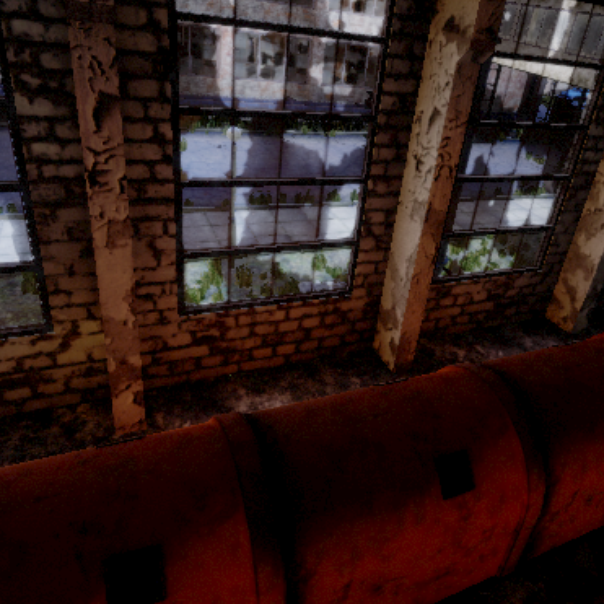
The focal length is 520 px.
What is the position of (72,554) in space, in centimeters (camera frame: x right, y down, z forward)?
(-167, 187, 428)

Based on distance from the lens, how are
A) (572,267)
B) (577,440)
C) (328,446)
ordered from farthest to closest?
1. (572,267)
2. (577,440)
3. (328,446)

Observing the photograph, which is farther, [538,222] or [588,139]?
[538,222]

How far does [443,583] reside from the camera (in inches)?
228

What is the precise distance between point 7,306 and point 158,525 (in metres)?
8.38

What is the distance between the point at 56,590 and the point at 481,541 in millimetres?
4011

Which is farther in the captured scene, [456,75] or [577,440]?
[456,75]

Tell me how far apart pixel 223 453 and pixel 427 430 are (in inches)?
81.1

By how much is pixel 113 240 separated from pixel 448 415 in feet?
14.2

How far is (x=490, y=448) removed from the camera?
5.46m

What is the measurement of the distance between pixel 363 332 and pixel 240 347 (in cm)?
231

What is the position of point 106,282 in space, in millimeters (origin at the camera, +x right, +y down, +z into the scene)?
(-2295, -255, 6656)

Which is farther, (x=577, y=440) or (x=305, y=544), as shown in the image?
(x=577, y=440)

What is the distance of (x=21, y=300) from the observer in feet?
37.7

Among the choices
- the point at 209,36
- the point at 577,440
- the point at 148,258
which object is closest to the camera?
the point at 577,440

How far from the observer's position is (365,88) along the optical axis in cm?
2756

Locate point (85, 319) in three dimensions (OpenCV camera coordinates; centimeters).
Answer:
(-293, 22, 773)

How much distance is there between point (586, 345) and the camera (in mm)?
6965

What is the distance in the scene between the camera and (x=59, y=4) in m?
5.68

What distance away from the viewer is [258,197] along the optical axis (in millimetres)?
16868

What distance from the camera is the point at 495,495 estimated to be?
17.7 feet

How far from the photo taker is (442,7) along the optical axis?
669 cm

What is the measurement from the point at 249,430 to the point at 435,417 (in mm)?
1953
